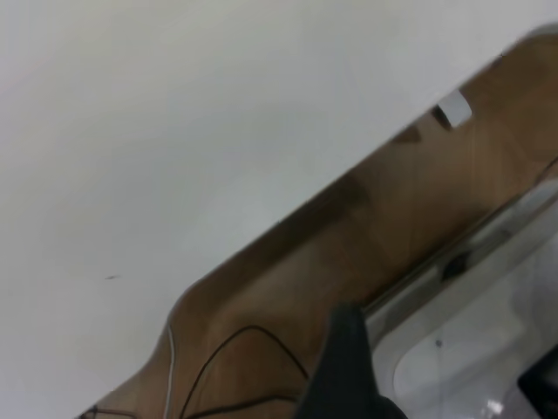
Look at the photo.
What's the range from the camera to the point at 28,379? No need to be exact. Approximately 12 in.
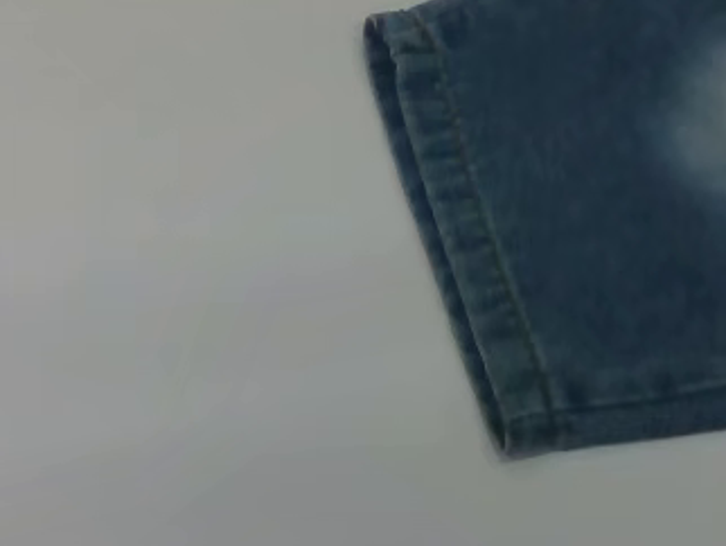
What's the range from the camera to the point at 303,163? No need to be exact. Approximately 19 in.
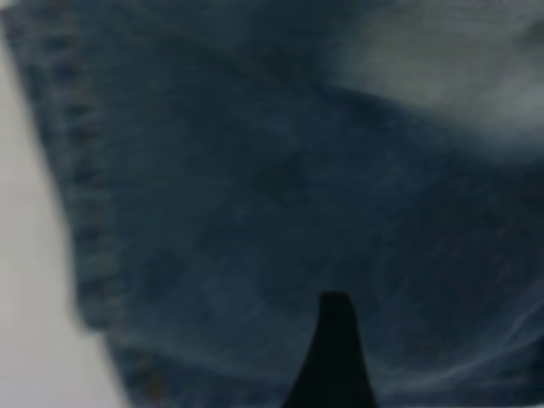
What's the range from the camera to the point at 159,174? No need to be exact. Approximately 7 in.
